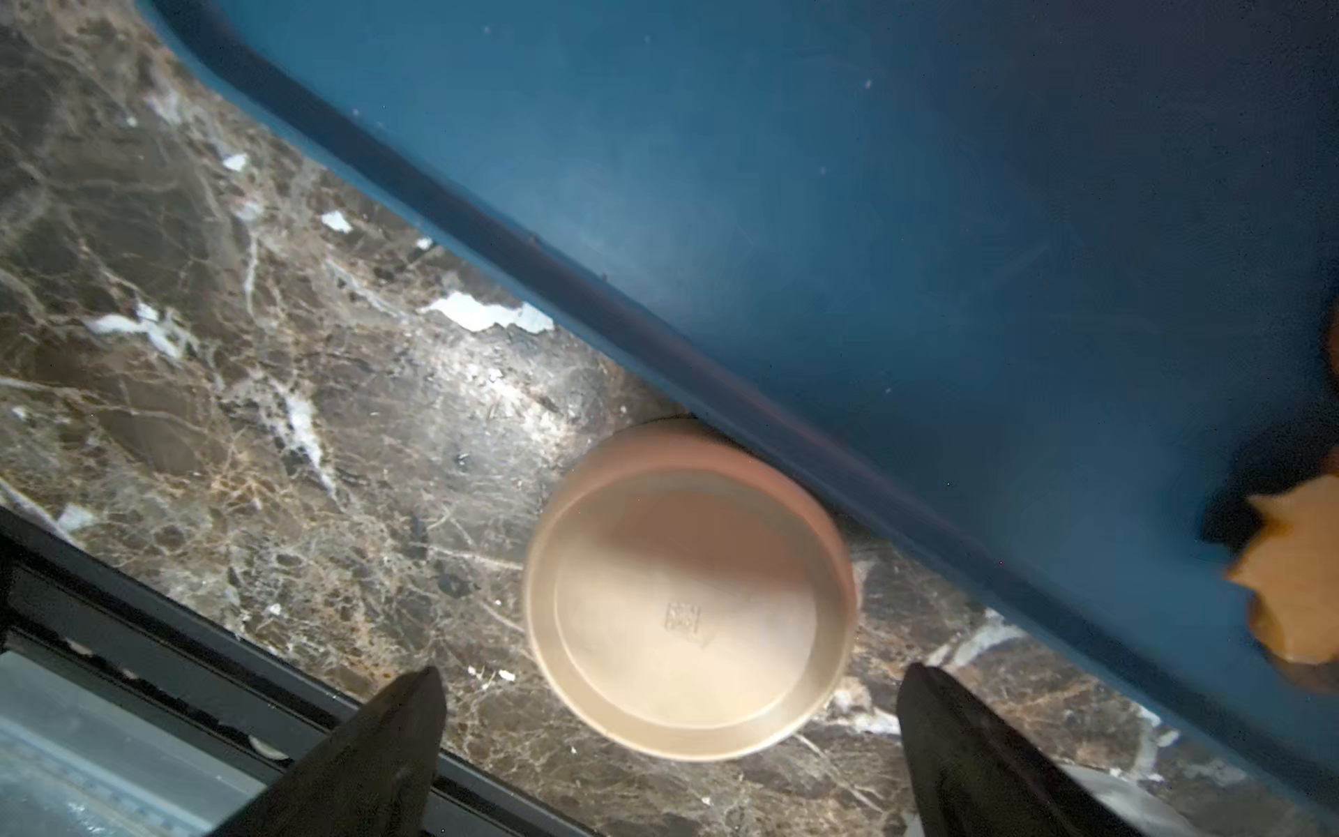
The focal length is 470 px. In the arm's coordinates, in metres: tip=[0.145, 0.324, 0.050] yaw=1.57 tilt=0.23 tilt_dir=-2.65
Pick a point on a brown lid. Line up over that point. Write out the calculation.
Brown lid: pixel (746, 643)
Where the gripper would land: (671, 653)
Offset right in the image: about 0.016 m
Offset up in the image: about 0.004 m
Image right, in the arm's axes = (cos(yaw), sin(yaw)) = (cos(1.57), sin(1.57)) = (0.001, 1.000)
Image up, in the arm's axes = (-sin(yaw), cos(yaw)) = (-1.000, 0.001)
Move = offset right * image right + offset up * image up = 0.016 * (0.001, 1.000) + 0.004 * (-1.000, 0.001) = (-0.004, 0.016) m
Target = tip + move = (0.145, 0.324) + (-0.004, 0.016) = (0.141, 0.340) m
Distance to move = sqrt((-0.004)^2 + 0.016^2) = 0.016 m
Lined up before the move (within 0.02 m)? 0.016 < 0.02, so yes
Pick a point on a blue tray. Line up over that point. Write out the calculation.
Blue tray: pixel (955, 239)
Where the gripper would land: (671, 653)
Offset right in the image: about 0.055 m
Offset up in the image: about 0.084 m
Image right, in the arm's axes = (cos(yaw), sin(yaw)) = (cos(1.57), sin(1.57)) = (0.001, 1.000)
Image up, in the arm's axes = (-sin(yaw), cos(yaw)) = (-1.000, 0.001)
Move = offset right * image right + offset up * image up = 0.055 * (0.001, 1.000) + 0.084 * (-1.000, 0.001) = (-0.084, 0.055) m
Target = tip + move = (0.145, 0.324) + (-0.084, 0.055) = (0.061, 0.379) m
Distance to move = sqrt((-0.084)^2 + 0.055^2) = 0.100 m
Lined up before the move (within 0.02 m)? 0.100 >= 0.02, so no
